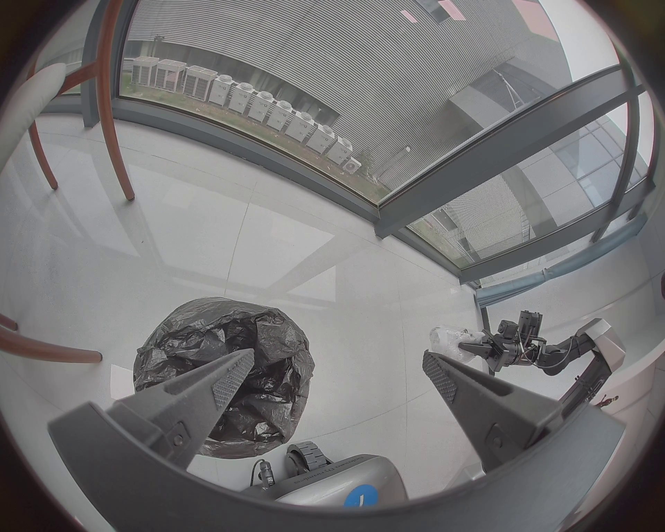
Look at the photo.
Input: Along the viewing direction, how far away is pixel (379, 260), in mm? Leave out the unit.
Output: 886
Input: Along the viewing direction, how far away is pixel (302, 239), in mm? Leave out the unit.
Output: 650
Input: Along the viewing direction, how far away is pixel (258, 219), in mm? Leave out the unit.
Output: 560
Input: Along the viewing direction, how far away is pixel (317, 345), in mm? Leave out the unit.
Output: 541
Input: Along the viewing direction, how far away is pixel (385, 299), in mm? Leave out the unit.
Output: 811
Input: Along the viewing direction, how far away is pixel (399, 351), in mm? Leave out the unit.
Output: 755
